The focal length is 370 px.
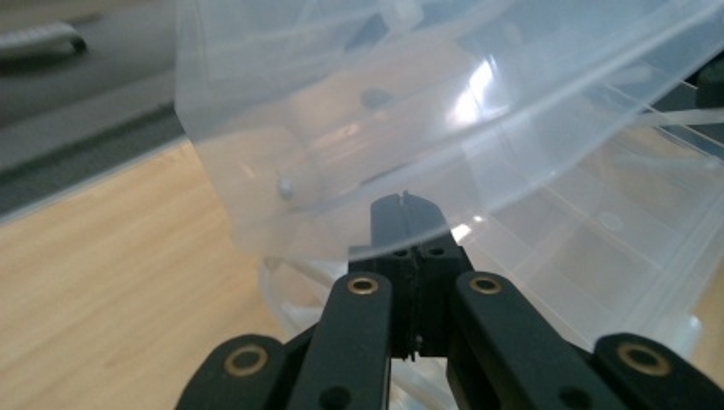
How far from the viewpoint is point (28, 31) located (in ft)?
4.47

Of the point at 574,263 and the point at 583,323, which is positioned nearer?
the point at 583,323

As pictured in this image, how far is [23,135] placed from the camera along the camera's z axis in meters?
1.19

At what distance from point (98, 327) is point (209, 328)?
3.21 inches

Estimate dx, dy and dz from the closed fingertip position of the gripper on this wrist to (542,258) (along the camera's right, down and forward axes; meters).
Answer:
(0.159, 0.044, 0.232)

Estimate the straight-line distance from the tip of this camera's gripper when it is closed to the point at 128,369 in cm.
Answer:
25.2

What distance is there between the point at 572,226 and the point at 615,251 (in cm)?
4.4

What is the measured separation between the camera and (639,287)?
0.34 m

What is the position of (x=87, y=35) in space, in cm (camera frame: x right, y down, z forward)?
(-120.7, -75.0, 162.3)

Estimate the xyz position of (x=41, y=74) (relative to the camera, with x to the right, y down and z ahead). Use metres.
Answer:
(-1.220, -0.498, 1.405)

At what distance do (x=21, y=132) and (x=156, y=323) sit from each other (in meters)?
1.36

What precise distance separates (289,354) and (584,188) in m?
0.43

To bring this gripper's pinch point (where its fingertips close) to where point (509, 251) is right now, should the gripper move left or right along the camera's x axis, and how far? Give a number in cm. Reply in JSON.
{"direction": "right", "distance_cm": 12.9}

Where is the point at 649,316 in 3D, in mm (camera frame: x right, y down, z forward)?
(251, 98, 318)

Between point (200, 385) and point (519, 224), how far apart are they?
1.185 ft

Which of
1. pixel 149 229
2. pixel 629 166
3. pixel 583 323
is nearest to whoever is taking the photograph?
pixel 583 323

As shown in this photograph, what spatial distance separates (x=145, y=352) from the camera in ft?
0.88

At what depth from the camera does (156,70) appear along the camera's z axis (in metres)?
1.49

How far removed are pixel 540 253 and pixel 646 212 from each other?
0.15m

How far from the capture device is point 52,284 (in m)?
0.29

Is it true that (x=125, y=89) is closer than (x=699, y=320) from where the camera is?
No

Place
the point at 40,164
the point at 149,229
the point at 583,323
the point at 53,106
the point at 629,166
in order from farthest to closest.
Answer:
the point at 53,106 > the point at 40,164 > the point at 629,166 > the point at 149,229 > the point at 583,323

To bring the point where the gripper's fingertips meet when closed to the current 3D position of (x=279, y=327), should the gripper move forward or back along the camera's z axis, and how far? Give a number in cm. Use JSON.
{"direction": "forward", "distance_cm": 16.9}

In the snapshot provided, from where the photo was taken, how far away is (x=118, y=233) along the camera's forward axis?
329mm

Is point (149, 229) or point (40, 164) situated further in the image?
point (40, 164)

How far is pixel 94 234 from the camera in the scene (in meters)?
0.33

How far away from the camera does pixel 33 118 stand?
124.7 cm
